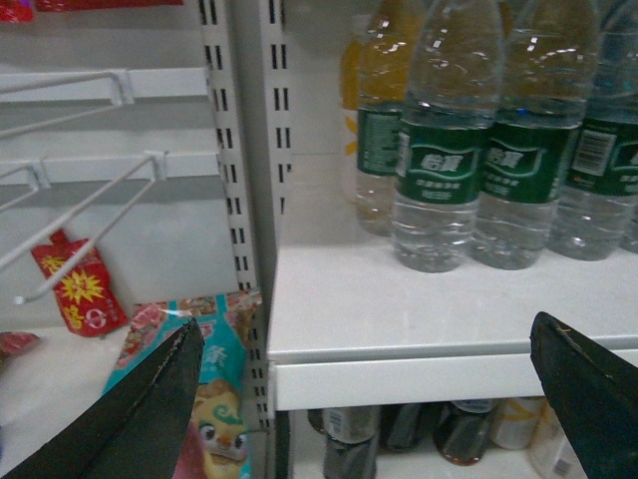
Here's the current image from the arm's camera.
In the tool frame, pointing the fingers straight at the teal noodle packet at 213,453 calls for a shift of 12.6 cm to the left and 31.6 cm down.
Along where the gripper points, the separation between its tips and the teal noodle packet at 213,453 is 16.7 cm.
